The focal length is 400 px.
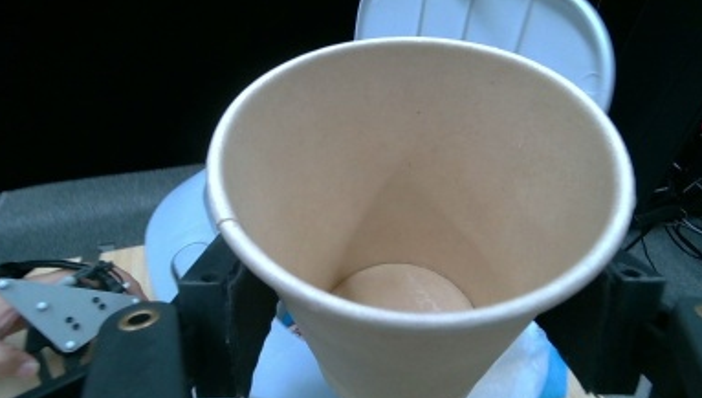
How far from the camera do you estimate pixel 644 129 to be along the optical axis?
1.340 m

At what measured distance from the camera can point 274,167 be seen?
0.090 metres

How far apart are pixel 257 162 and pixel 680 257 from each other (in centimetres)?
187.9

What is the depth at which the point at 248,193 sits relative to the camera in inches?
3.12

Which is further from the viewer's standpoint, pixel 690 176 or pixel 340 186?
pixel 690 176

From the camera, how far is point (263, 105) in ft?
0.274

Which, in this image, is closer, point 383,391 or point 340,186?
point 383,391

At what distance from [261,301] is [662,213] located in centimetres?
188.5

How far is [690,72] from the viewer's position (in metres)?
1.185

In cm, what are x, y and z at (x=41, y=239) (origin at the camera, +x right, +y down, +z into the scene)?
(-109.1, 14.3, 143.0)

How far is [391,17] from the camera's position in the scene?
0.246 meters

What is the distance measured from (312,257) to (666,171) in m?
1.650

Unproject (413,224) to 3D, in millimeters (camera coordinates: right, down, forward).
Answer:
(24, 10, 151)

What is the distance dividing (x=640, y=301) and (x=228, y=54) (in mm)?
1587

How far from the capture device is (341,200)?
0.425ft

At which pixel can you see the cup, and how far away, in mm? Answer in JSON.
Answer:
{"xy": [416, 224], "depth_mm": 150}

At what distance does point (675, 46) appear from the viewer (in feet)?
3.913

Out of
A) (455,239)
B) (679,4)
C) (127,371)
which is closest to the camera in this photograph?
(127,371)
